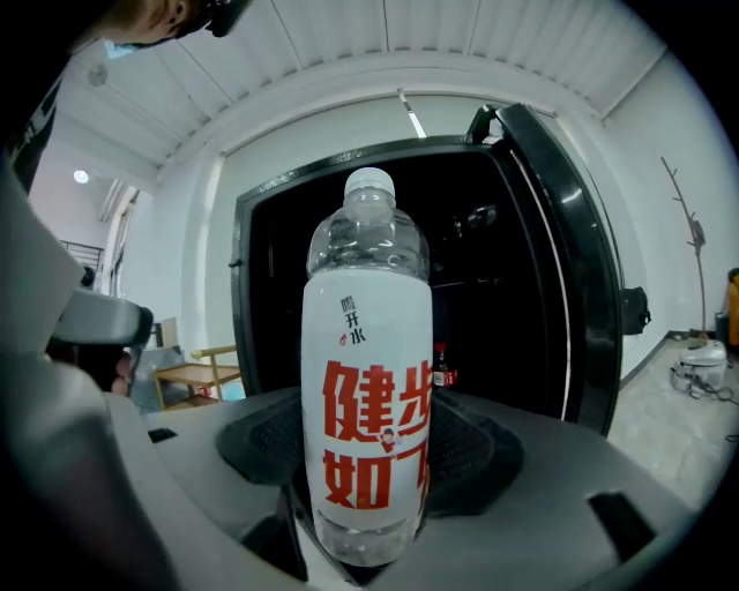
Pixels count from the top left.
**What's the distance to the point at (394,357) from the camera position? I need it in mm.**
61 millimetres.

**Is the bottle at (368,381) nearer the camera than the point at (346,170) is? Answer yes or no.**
Yes.

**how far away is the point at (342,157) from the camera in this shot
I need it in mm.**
177 millimetres.

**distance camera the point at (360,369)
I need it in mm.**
59 millimetres.

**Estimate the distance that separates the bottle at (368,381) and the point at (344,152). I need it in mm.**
239 millimetres.

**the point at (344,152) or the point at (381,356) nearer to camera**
The point at (381,356).

